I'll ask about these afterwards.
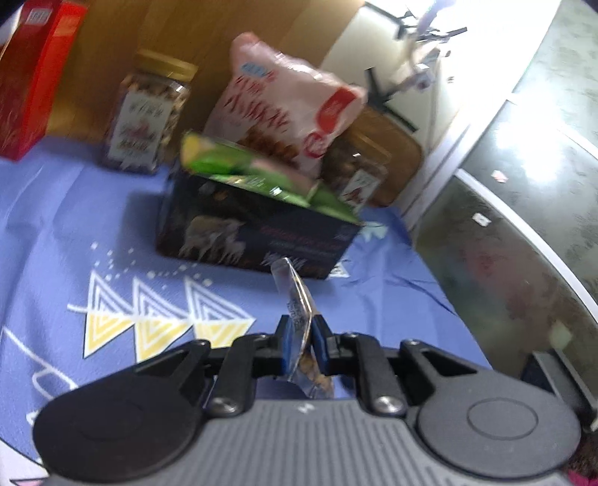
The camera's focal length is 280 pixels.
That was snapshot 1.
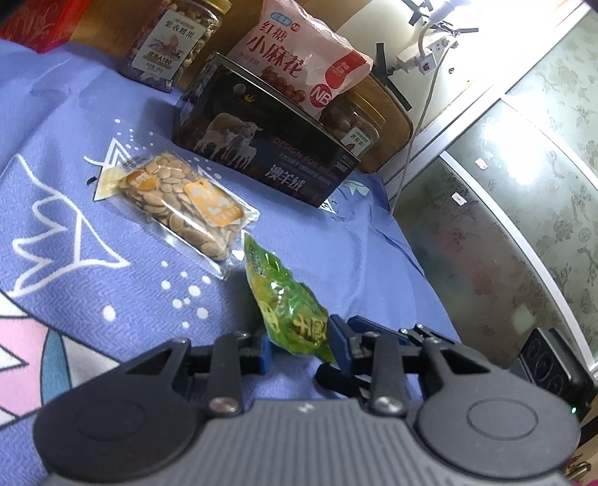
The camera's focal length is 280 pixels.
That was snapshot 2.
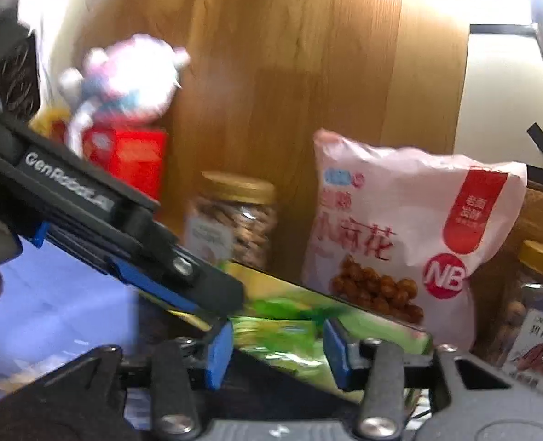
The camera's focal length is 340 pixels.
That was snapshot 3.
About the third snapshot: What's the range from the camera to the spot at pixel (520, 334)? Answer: 0.239 metres.
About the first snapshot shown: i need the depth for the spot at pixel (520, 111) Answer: 0.468 metres.
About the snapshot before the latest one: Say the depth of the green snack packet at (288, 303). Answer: 0.148 metres.
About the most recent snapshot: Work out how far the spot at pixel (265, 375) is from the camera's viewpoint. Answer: 0.175 metres.
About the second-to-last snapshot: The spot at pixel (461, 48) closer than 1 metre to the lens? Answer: Yes.
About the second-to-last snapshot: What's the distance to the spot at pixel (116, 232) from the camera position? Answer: 0.119 metres.
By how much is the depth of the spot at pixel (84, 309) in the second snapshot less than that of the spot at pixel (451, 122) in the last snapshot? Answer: 0.265 metres.
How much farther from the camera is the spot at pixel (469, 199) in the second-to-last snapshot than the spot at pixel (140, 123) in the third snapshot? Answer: 0.141 metres.
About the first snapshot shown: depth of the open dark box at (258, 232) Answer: 0.250 metres.
